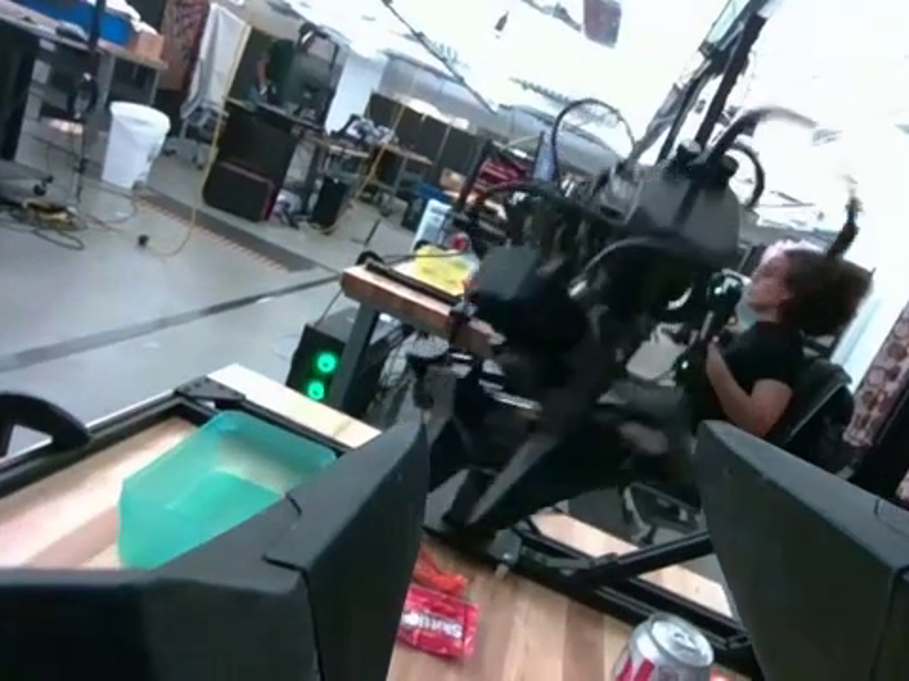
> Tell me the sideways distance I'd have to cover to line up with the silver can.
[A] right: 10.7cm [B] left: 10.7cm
[A]
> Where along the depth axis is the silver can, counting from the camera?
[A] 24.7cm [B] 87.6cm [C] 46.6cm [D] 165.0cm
[C]
